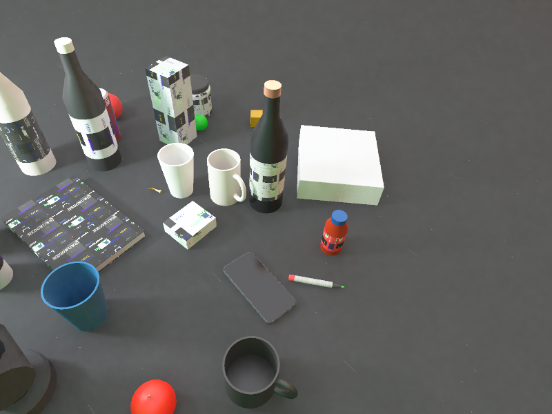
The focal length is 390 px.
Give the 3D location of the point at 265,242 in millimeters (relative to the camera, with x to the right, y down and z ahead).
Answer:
(-21, 75, 828)

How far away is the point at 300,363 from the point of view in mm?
665

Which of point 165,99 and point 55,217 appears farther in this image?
point 165,99

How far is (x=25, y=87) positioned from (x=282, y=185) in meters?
0.859

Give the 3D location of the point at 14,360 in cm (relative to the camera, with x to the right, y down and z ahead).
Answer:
(-34.7, 20.3, 51.8)

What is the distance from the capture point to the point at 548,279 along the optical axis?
81.0 centimetres

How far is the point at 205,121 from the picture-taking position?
40.91 inches

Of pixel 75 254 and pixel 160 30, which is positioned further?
pixel 160 30

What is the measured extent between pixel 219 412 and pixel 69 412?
22.8 centimetres

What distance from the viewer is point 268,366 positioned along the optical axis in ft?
2.151

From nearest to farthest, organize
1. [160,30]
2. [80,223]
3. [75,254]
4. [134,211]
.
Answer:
[75,254]
[80,223]
[134,211]
[160,30]

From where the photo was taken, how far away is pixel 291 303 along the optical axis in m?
0.730

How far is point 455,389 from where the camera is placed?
653 millimetres

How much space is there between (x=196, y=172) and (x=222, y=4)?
99.3 cm

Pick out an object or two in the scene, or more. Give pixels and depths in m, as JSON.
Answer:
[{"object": "phone", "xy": [259, 288], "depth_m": 0.747}, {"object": "cup", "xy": [177, 173], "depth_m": 0.825}, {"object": "box", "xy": [190, 224], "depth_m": 0.808}, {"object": "mug", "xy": [225, 179], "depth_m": 0.827}]

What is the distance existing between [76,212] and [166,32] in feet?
2.880

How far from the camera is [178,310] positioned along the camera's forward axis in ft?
2.349

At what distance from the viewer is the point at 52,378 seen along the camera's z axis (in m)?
0.604
